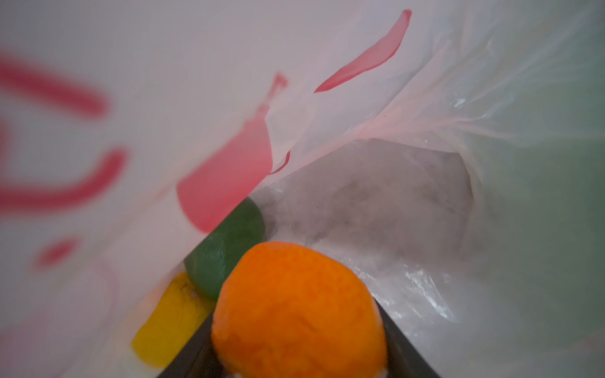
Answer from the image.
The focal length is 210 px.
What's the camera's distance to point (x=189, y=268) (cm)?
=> Approximately 16.2 cm.
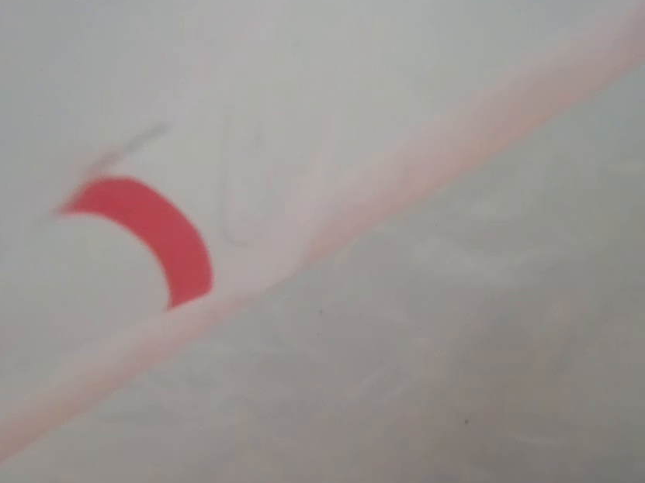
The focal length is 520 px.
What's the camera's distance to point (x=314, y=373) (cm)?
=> Approximately 14.6 cm.
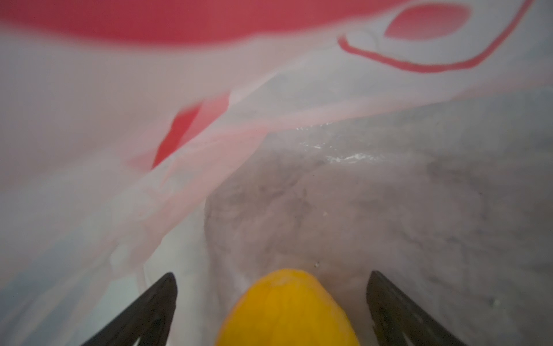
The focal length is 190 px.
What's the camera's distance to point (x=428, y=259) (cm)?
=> Approximately 8.8 cm.
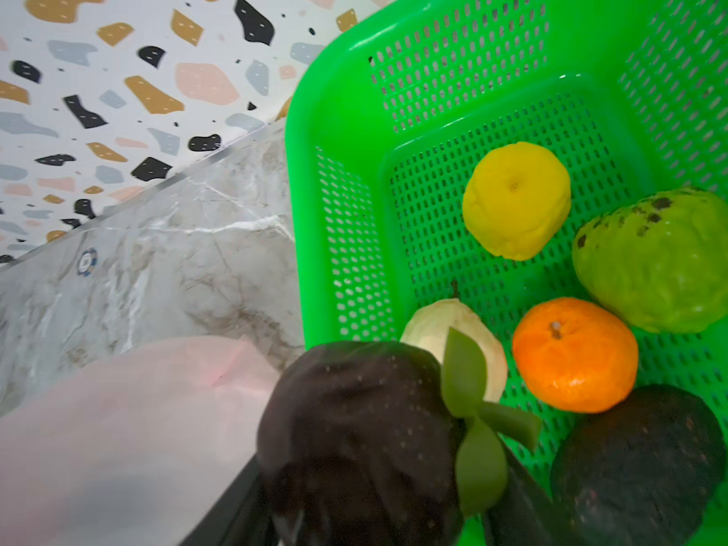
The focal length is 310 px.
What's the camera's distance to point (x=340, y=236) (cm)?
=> Approximately 21.4 cm.
